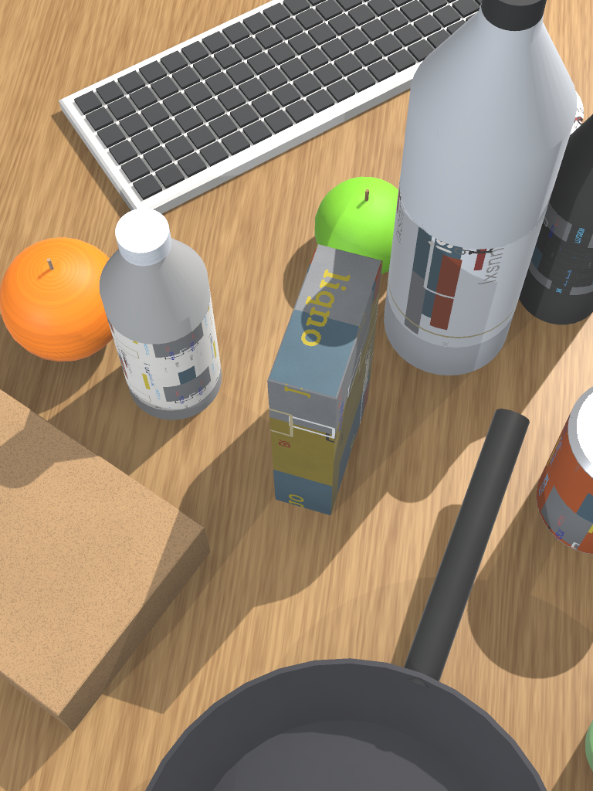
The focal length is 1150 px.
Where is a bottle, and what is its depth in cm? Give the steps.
Location: (161, 318)
Edges: (110, 328), (210, 299)
Apparent span = sqrt((210 - 110)**2 + (328 - 299)**2) = 104 px
Physical span ~ 6.3 cm
Distance = focal length * physical span / apparent span = 1150 * 6.3 / 104 = 69.7 cm
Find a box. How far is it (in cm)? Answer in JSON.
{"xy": [323, 377], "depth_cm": 60.0}
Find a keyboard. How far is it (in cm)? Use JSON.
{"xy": [252, 90], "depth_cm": 88.6}
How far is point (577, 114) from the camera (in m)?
0.749
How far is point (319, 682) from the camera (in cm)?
66.6
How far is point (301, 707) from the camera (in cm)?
67.5
